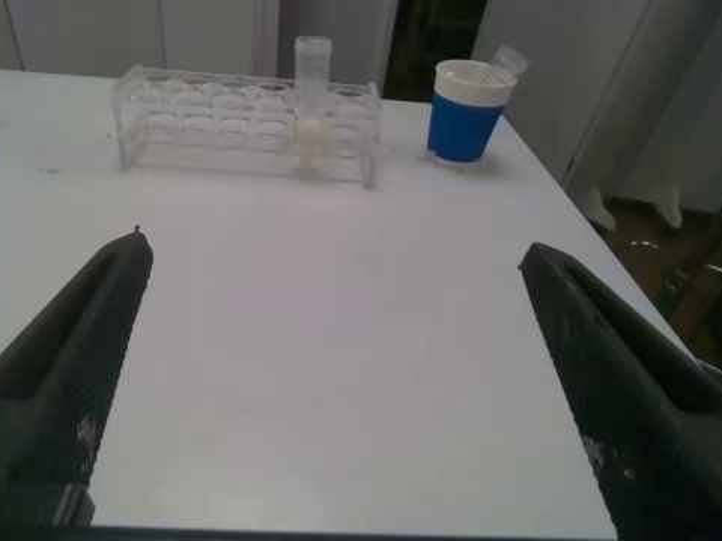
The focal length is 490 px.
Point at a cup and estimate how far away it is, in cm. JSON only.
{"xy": [468, 99], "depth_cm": 45.6}
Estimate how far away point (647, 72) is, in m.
1.413
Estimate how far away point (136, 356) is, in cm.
28.6
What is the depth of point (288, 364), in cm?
29.0
